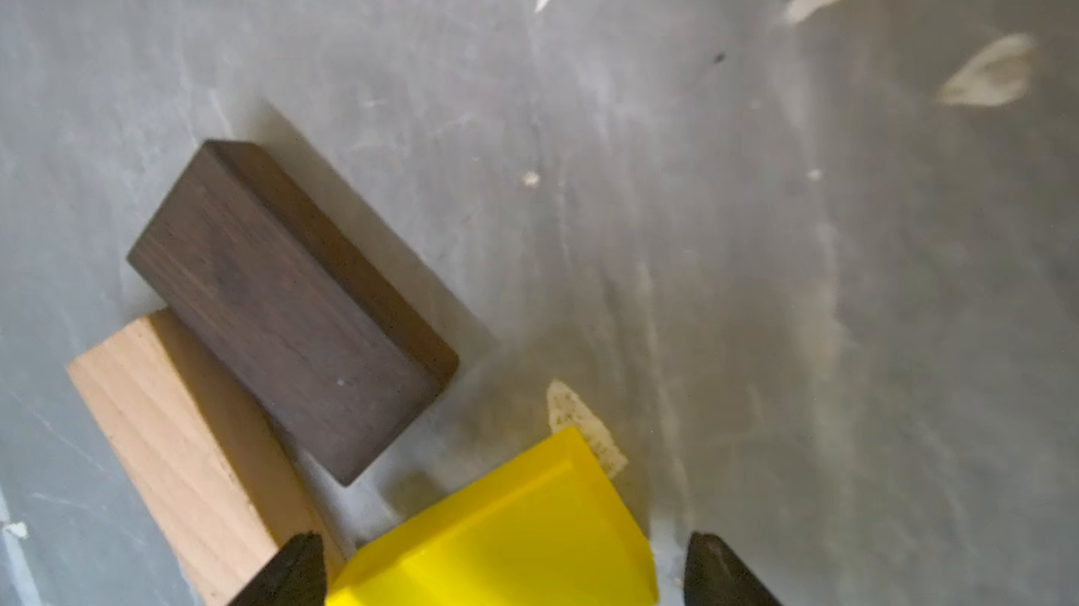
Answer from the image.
the dark brown block at pixel 255,268 long side	0.06 m
the dark brown block at pixel 255,268 aperture needed	0.03 m
the tan block at pixel 180,419 z distance from camera	0.10 m
the dark brown block at pixel 255,268 z-depth	0.09 m
